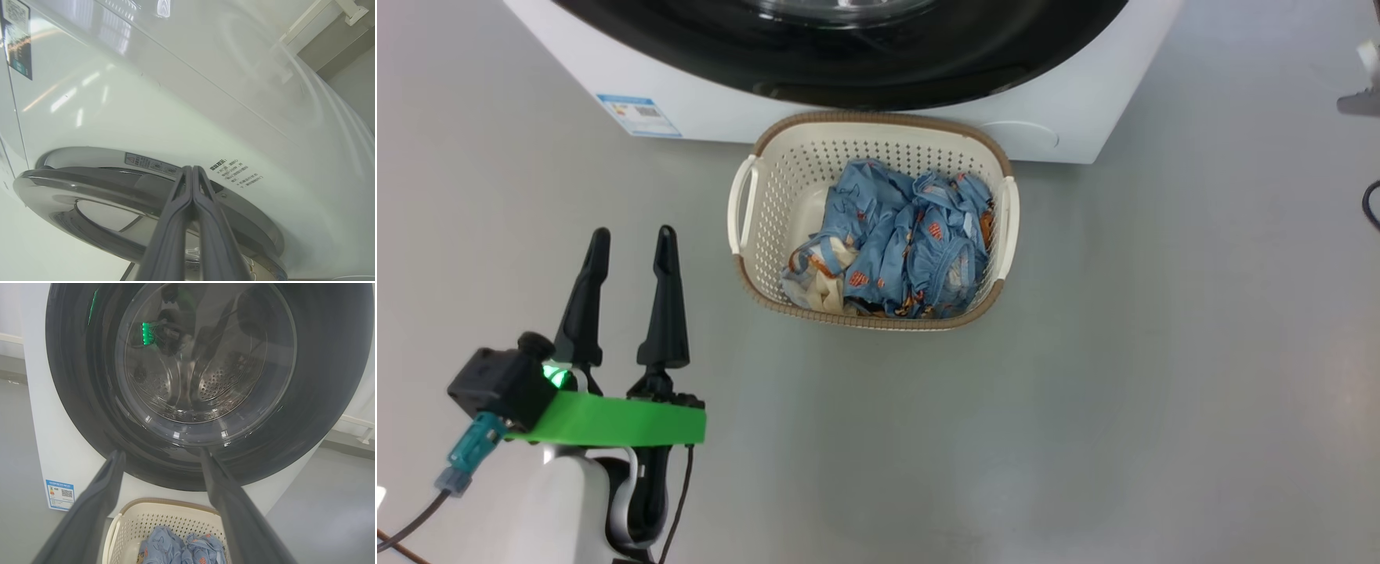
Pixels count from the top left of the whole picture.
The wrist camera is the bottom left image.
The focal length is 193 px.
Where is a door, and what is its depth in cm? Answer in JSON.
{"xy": [74, 380], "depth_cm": 30.1}
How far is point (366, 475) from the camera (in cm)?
101.3
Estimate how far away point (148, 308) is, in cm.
28.6
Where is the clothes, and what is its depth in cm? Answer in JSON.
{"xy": [175, 550], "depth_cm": 43.7}
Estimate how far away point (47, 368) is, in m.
0.32
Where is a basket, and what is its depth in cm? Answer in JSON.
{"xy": [129, 524], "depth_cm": 46.1}
